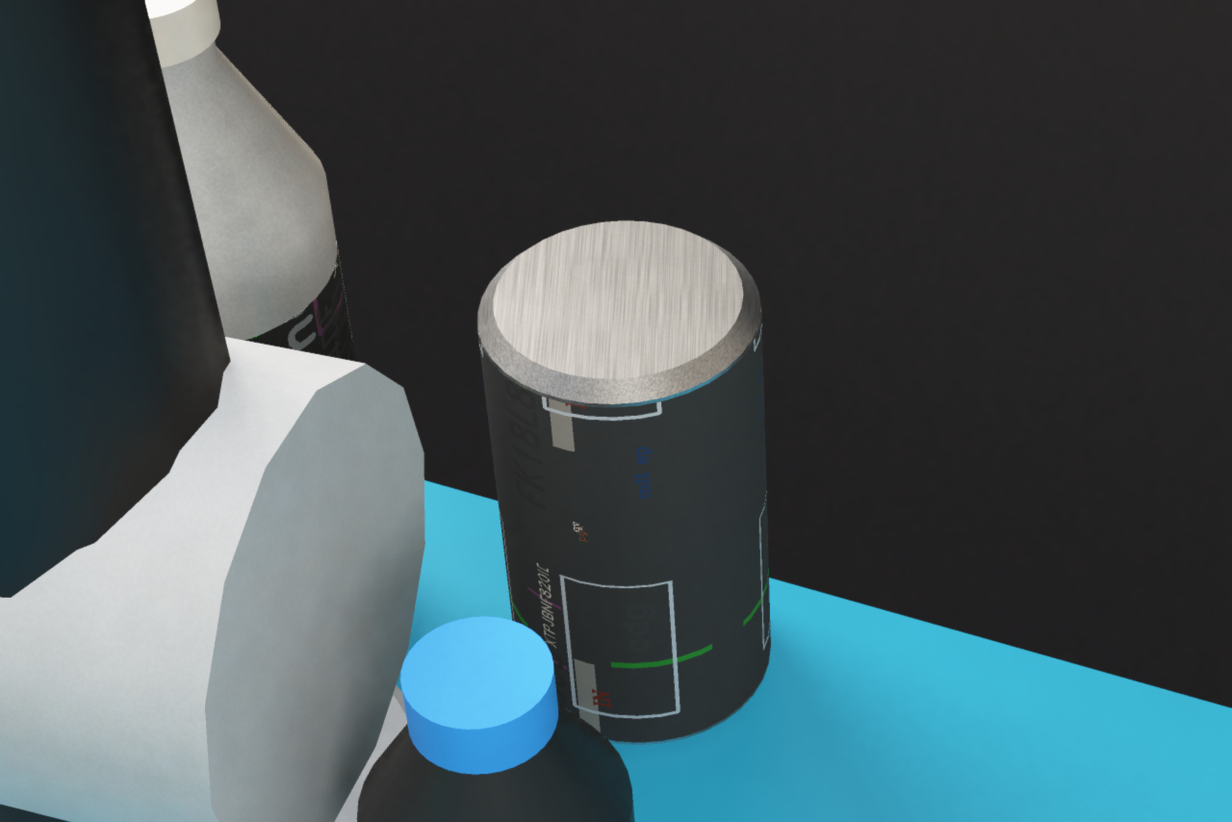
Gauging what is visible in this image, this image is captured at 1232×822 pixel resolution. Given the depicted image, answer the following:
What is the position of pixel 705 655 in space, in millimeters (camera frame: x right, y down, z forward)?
(22, 60, 654)

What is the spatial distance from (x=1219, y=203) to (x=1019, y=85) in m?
0.09

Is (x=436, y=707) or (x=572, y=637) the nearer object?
(x=436, y=707)

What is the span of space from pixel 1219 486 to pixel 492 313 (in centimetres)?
55.4

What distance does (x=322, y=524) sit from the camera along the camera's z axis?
540 mm

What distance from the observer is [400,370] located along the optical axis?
1267 millimetres

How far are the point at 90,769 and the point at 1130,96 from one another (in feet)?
1.92

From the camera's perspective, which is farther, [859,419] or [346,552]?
[859,419]

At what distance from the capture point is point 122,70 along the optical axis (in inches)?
18.20

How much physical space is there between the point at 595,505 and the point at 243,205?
10.6 cm

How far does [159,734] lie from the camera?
50.9 cm

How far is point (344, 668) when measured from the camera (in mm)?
566

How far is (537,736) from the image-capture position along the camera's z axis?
51.9 centimetres

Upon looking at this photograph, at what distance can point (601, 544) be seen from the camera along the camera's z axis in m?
0.62

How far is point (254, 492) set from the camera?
50.6 centimetres

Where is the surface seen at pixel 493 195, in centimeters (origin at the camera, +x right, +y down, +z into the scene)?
(-5.4, -9.4, 116.7)

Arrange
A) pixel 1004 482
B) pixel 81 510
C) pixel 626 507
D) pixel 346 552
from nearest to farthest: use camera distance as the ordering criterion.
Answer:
pixel 81 510 < pixel 346 552 < pixel 626 507 < pixel 1004 482
